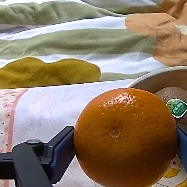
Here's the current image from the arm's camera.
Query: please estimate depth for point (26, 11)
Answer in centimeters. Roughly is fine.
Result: 71 centimeters
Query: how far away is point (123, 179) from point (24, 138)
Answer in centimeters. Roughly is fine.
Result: 19 centimeters
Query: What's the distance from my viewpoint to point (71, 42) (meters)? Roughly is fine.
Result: 0.62 meters
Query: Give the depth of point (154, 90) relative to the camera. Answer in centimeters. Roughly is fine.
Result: 28 centimeters
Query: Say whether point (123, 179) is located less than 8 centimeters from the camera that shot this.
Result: nope
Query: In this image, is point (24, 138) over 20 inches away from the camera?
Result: nope
